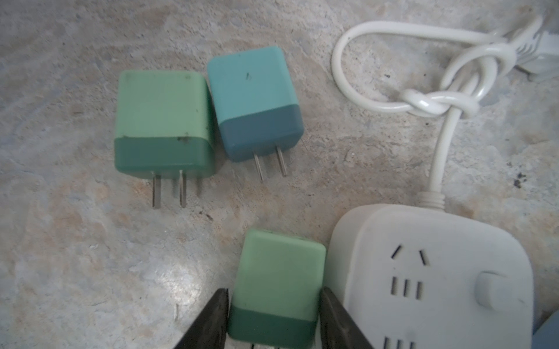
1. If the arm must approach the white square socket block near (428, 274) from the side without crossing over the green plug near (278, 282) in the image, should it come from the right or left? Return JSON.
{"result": "right"}
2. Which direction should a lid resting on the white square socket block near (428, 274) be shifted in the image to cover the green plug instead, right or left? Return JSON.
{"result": "left"}
